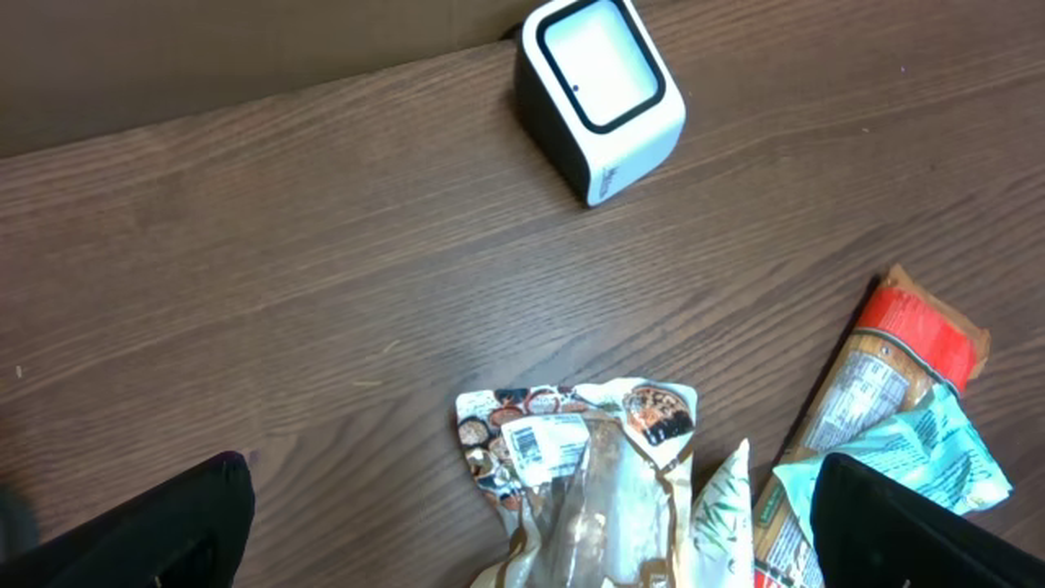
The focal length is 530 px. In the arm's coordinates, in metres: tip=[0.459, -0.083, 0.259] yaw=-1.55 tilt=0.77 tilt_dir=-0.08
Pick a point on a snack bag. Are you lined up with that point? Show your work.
Snack bag: at (578, 451)
Spot straight below the gripper: (480, 471)
Error right in the picture ≈ 0.057 m
Error up in the picture ≈ 0.013 m
Picture right, in the arm's axes = (cos(yaw), sin(yaw)) = (cos(-1.55), sin(-1.55)) = (0.021, -1.000)
Picture up, in the arm's axes = (-sin(yaw), cos(yaw)) = (1.000, 0.021)
Move = error right · picture right + error up · picture up = 0.057 · (0.021, -1.000) + 0.013 · (1.000, 0.021) = (0.014, -0.057) m
New position = tip + move = (0.459, -0.083) + (0.014, -0.057) = (0.473, -0.140) m
Distance to move = √(0.014² + (-0.057)²) = 0.059 m
Lined up (within 0.02 m)? 0.059 ≥ 0.02, so no
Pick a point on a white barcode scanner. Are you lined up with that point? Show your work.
White barcode scanner: at (596, 92)
Spot straight below the gripper: (480, 471)
Error right in the picture ≈ 0.066 m
Error up in the picture ≈ 0.241 m
Picture right, in the arm's axes = (cos(yaw), sin(yaw)) = (cos(-1.55), sin(-1.55)) = (0.021, -1.000)
Picture up, in the arm's axes = (-sin(yaw), cos(yaw)) = (1.000, 0.021)
Move = error right · picture right + error up · picture up = 0.066 · (0.021, -1.000) + 0.241 · (1.000, 0.021) = (0.242, -0.061) m
New position = tip + move = (0.459, -0.083) + (0.242, -0.061) = (0.701, -0.144) m
Distance to move = √(0.242² + (-0.061)²) = 0.250 m
Lined up (within 0.02 m)? 0.250 ≥ 0.02, so no
